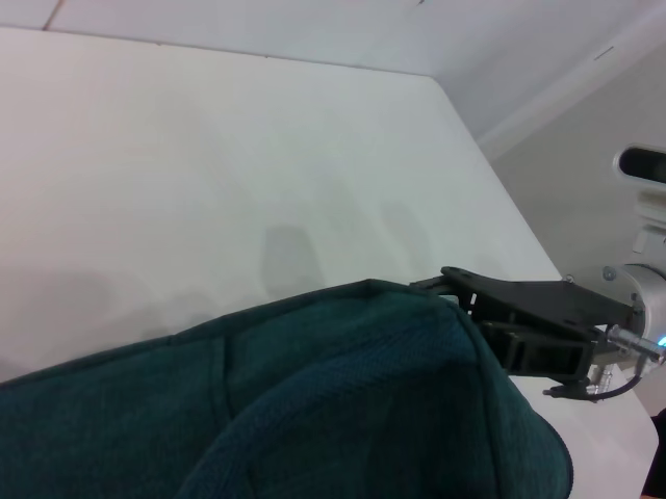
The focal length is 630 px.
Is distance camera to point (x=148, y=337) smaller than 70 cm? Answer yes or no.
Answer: yes
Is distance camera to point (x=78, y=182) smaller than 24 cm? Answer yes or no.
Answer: no
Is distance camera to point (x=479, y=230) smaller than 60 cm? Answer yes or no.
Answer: no
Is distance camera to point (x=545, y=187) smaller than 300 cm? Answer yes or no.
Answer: yes
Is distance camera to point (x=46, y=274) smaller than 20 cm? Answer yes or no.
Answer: no
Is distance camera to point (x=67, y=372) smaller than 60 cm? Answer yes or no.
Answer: yes
